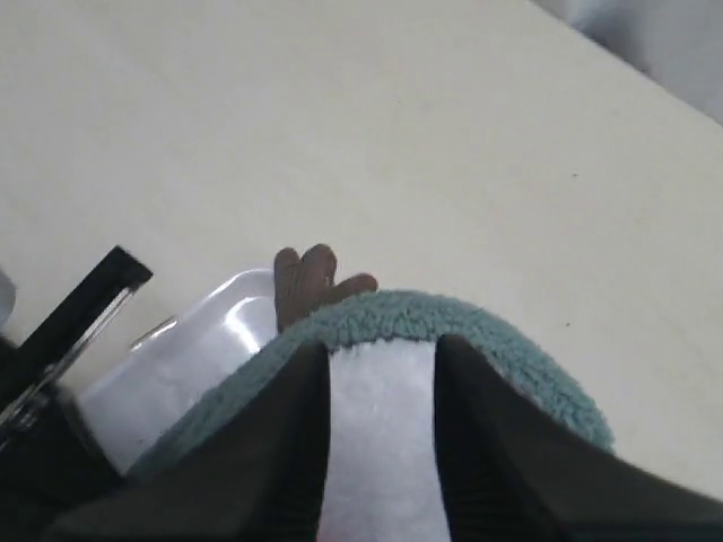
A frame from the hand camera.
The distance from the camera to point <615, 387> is 35 cm.
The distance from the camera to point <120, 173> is 40 cm.
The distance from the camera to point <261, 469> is 7 cm.
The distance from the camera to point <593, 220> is 40 cm.
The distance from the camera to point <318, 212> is 39 cm.
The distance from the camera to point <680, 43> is 42 cm.
